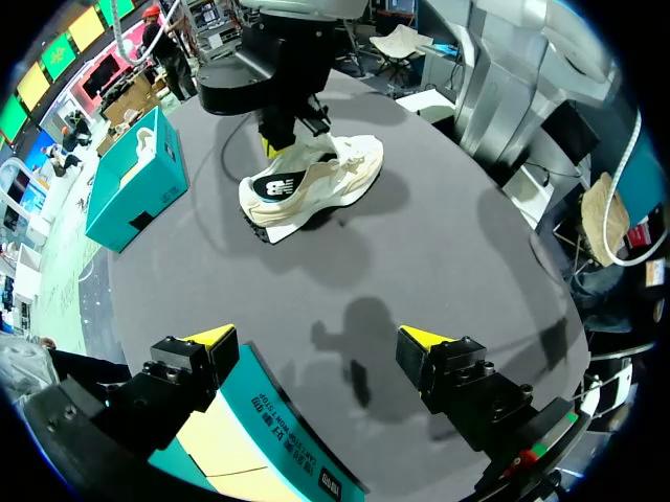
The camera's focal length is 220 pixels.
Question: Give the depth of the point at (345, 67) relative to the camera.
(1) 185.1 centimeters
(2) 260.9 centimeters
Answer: 1

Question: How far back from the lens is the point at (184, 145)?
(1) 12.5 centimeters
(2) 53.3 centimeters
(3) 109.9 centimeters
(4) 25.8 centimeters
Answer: 2

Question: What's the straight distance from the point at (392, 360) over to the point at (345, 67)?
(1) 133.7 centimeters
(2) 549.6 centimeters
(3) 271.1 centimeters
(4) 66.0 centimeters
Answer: 3

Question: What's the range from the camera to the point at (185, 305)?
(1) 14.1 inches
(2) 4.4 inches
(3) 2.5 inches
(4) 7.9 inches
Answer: 1

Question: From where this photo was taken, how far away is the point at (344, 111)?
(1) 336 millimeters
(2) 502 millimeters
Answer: 2

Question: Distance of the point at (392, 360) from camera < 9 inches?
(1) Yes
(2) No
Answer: 2

